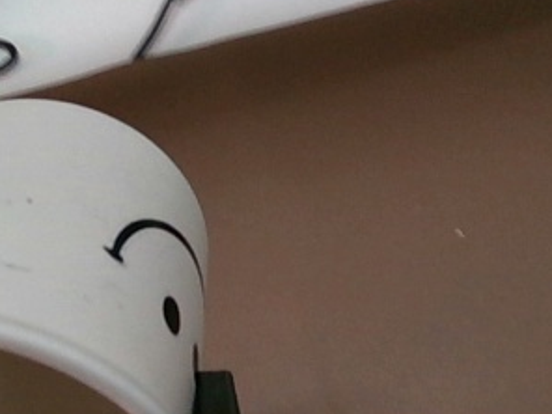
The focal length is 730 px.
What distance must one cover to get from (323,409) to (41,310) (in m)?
0.310

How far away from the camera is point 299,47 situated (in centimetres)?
52.0

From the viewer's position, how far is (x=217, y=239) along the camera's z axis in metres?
0.455

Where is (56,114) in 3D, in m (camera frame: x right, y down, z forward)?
(-0.052, -0.022, 0.167)

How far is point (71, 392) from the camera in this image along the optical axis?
0.202m

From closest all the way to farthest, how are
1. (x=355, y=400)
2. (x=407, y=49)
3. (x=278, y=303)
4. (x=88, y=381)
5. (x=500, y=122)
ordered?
(x=88, y=381)
(x=355, y=400)
(x=278, y=303)
(x=500, y=122)
(x=407, y=49)

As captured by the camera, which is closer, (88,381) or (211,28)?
(88,381)

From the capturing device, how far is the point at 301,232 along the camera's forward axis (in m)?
0.454

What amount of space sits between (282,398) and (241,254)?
9.0cm

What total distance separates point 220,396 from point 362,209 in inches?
12.51

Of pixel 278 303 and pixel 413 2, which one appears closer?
pixel 278 303

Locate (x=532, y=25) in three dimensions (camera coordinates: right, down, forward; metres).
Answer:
(0.184, -0.131, 0.516)

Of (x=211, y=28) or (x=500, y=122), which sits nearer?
(x=500, y=122)

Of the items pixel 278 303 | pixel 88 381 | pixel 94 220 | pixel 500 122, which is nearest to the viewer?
pixel 88 381

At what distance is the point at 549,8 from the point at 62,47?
36.6 cm

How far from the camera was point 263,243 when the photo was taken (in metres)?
0.452

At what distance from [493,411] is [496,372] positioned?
0.021 meters

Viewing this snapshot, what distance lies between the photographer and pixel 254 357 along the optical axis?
0.421m

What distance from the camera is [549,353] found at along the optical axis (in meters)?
0.411

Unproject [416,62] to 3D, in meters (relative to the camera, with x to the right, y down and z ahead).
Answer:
(0.099, -0.102, 0.508)

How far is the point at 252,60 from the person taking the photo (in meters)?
0.517

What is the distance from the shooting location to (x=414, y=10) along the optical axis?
530 millimetres

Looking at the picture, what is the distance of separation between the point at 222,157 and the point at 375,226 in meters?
0.111
